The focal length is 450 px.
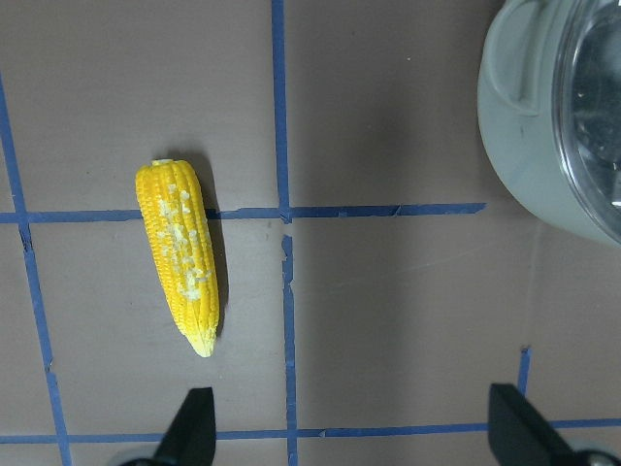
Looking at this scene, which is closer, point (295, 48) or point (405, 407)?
point (295, 48)

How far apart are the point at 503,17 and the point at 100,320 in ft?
1.38

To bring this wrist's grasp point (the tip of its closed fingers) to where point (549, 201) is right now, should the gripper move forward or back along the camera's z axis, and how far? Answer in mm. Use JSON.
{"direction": "forward", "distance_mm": 151}

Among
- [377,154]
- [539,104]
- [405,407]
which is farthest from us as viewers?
[405,407]

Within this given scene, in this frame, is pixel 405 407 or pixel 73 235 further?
pixel 405 407

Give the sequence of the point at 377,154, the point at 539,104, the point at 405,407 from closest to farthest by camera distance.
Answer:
the point at 539,104 → the point at 377,154 → the point at 405,407

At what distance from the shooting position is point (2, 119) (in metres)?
0.38

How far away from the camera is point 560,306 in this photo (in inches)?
17.34

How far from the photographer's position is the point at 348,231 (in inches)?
16.33

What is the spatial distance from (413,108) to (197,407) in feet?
1.06

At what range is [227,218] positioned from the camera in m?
0.41

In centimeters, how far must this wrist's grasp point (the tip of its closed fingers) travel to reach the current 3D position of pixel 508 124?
24.0

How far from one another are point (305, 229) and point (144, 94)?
0.18m

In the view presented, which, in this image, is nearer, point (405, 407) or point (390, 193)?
point (390, 193)

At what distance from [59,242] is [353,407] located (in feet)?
1.08

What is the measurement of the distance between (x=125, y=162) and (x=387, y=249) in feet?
0.81

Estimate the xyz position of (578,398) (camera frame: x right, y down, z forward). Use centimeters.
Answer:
(27.7, 17.5, 47.0)

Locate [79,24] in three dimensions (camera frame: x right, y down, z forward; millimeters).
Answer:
(-191, -168, 362)

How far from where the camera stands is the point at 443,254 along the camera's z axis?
423mm

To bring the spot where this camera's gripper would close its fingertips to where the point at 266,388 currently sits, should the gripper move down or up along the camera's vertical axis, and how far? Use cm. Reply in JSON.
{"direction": "down", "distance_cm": 10.1}

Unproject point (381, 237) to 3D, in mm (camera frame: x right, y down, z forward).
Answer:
(62, 5, 417)

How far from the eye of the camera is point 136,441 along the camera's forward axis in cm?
46.9

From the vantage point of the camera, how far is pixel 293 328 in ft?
1.44

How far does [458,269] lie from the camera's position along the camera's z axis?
0.43m

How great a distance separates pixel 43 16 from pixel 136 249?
0.20 meters

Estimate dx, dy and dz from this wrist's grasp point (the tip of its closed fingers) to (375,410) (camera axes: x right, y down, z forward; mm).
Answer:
(52, 127, 306)

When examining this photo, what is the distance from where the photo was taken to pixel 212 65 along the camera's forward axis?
1.225ft
